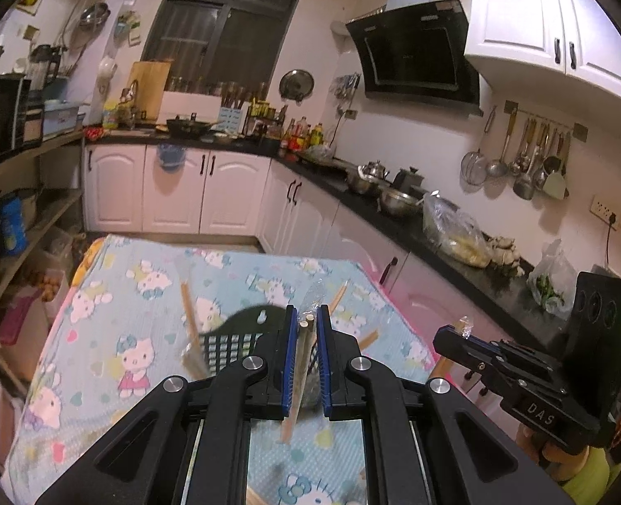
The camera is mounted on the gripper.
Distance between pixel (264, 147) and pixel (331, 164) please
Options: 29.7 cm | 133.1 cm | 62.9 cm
62.9 cm
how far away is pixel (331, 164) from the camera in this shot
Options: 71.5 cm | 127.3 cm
127.3 cm
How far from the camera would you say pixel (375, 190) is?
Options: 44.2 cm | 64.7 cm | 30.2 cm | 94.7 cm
94.7 cm
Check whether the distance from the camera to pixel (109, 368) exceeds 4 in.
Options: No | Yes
Yes
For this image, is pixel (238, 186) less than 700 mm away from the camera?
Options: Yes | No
No
